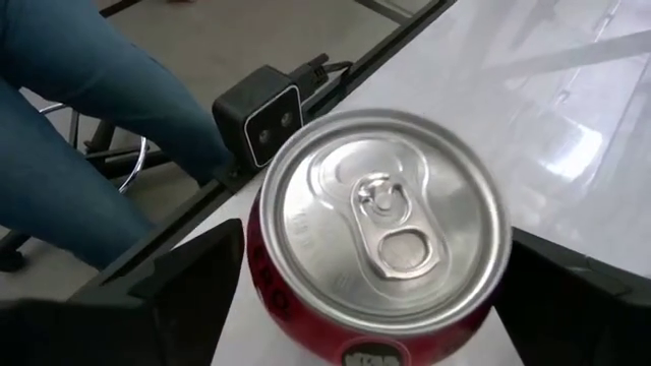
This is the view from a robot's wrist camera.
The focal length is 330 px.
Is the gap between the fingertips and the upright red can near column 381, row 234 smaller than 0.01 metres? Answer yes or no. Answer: no
